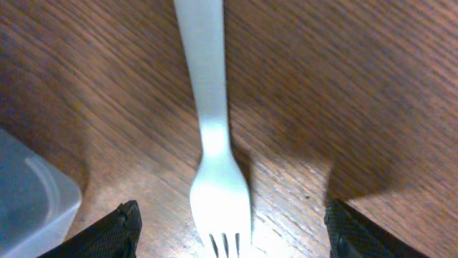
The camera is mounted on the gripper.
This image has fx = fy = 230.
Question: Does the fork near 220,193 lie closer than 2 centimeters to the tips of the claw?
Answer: yes

